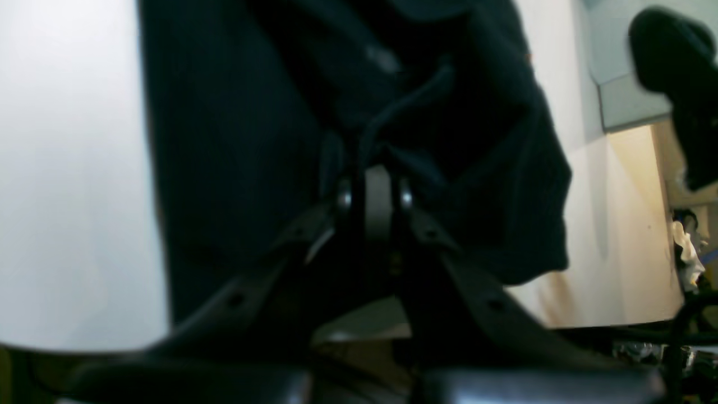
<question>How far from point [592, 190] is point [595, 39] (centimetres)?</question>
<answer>35.4 centimetres.</answer>
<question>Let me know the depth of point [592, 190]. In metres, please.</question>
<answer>0.489 metres.</answer>
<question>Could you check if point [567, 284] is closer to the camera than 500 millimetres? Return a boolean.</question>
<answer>True</answer>
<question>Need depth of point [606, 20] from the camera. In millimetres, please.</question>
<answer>608 millimetres.</answer>
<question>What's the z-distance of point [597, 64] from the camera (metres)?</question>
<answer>0.605 metres.</answer>
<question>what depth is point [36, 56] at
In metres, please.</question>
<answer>0.097 metres.</answer>
